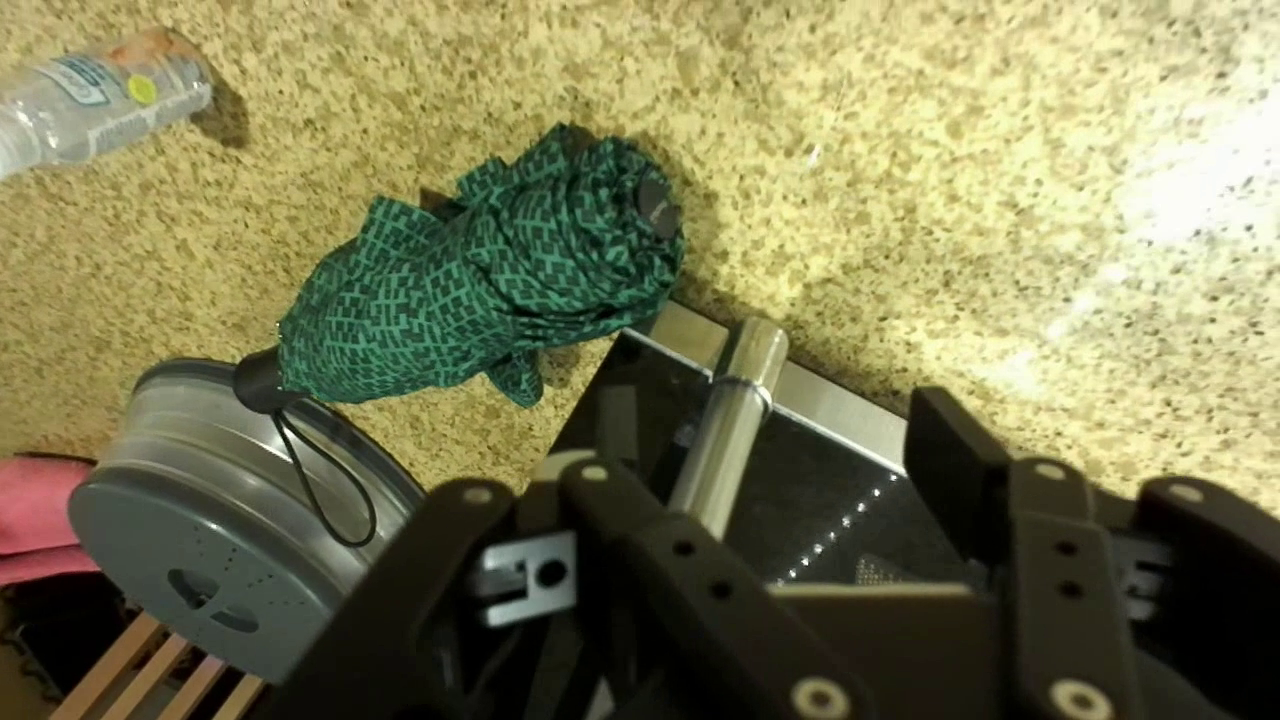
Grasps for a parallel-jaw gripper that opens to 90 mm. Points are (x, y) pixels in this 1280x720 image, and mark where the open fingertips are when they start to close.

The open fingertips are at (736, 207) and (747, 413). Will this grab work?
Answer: No

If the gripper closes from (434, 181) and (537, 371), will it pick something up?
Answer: Yes

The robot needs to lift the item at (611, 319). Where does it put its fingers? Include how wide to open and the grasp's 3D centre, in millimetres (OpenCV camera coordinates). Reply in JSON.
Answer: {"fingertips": [[443, 191], [497, 376]], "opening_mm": 88, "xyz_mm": [-69, -28, 296]}

